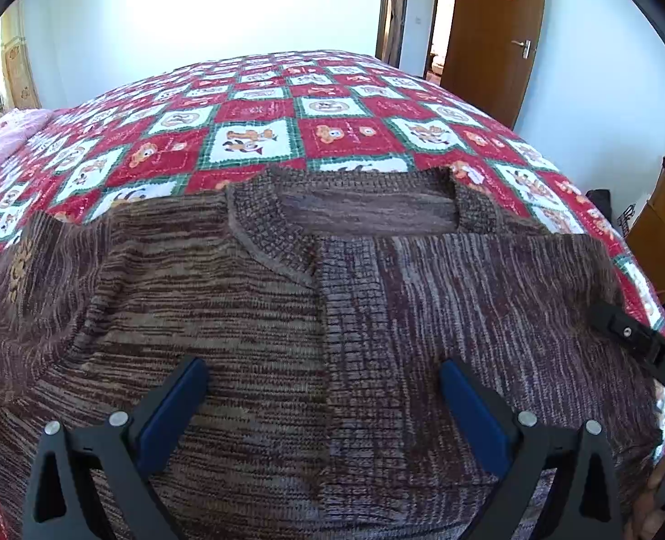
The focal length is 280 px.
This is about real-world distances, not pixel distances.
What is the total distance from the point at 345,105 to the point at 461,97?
7.694 ft

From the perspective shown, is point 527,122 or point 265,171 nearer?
point 265,171

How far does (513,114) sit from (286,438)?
2.251 m

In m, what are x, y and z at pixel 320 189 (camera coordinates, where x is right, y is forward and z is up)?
(-0.008, 0.175, 0.052)

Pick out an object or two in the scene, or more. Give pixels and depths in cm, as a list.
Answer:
- quilted bed (262,106): 31.1 cm
- brown knit sweater (284,311): 11.5 cm

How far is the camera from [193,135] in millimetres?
246

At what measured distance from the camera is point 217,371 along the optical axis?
3.81 inches

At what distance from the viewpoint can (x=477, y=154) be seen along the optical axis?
10.08 inches

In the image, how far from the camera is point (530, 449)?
0.151 feet

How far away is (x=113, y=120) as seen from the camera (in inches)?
13.27

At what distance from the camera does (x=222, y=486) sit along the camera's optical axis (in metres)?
0.069

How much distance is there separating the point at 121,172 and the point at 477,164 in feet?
1.154

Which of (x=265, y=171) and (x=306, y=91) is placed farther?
(x=306, y=91)

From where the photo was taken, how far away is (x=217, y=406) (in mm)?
88

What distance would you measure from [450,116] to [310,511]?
45.0cm

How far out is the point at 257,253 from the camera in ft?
0.437

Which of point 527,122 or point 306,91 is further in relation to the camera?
point 527,122

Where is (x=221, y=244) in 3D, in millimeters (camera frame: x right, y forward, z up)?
(-57, 136, 13)
